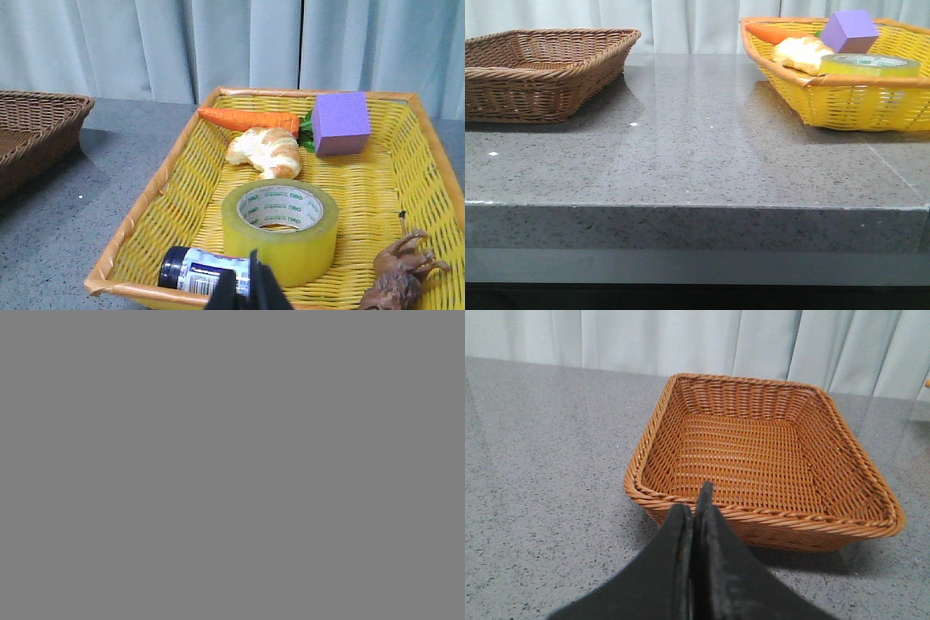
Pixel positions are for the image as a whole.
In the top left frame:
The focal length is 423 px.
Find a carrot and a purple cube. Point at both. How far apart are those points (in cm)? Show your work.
Carrot: pixel (248, 118), depth ≈ 55.3 cm
Purple cube: pixel (342, 121), depth ≈ 51.7 cm
Offset in the image plane ≈ 11.4 cm
Depth offset = 55.3 − 51.7 = 3.6 cm
Distance = √(offset in the image plane² + depth offset²) = √(11.4² + 3.6²) = 12.0 cm
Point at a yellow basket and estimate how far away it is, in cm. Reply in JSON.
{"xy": [461, 246], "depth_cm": 34.3}
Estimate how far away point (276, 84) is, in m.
0.743
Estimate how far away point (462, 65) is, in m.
0.662
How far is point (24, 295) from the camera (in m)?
0.390
